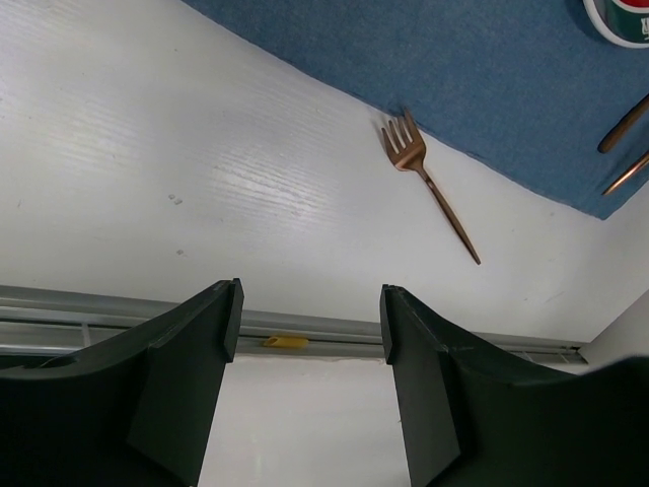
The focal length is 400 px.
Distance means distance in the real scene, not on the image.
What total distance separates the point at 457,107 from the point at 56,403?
0.265 meters

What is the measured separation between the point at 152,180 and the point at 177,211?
2.6cm

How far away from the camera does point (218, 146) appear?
22.9 centimetres

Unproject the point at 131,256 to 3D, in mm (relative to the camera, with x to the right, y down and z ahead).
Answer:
(-123, 6, 253)

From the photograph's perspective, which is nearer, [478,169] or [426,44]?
[426,44]

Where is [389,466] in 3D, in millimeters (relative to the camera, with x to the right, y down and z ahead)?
(109, 367, 663)

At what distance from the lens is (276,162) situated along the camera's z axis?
0.818 feet

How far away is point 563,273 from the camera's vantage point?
478mm

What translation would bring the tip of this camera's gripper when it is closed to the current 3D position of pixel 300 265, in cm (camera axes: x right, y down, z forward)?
(-1.3, -0.3, 16.2)

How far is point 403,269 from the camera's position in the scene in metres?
0.360

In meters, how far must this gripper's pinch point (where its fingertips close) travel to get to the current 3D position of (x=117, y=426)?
0.088

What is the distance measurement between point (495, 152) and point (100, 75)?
257 mm

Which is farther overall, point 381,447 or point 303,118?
point 381,447

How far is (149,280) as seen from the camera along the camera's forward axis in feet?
0.882

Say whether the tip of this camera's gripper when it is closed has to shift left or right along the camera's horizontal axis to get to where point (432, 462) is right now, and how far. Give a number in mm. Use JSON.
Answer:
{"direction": "right", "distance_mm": 29}

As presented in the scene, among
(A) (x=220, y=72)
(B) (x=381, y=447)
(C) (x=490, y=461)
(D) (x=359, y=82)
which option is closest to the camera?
(C) (x=490, y=461)

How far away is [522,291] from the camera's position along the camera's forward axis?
47.0 centimetres

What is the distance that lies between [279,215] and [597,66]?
9.99 inches

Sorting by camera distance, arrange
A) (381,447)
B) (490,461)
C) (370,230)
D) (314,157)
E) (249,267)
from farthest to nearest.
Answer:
(381,447) > (370,230) > (249,267) > (314,157) > (490,461)

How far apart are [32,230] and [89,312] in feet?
0.235

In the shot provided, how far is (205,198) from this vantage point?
24.7 cm

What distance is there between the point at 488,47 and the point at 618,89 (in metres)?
0.148

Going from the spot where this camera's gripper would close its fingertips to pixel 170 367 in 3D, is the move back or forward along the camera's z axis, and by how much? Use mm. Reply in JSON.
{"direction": "back", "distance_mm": 59}

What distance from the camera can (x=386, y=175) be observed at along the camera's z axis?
287 millimetres

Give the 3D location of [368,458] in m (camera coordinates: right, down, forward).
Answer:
(0.067, 0.322, 0.605)

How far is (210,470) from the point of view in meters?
0.454
